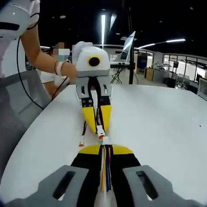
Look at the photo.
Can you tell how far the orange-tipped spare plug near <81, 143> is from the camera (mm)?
Its depth is about 168 mm.

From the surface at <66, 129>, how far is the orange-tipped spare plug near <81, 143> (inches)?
Roughly 3 in in a straight line.

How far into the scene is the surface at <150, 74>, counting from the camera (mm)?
Around 4262 mm.

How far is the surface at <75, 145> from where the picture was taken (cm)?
17 cm.

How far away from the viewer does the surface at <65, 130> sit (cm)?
Estimated at 21 cm.

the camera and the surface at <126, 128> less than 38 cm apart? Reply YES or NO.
YES.

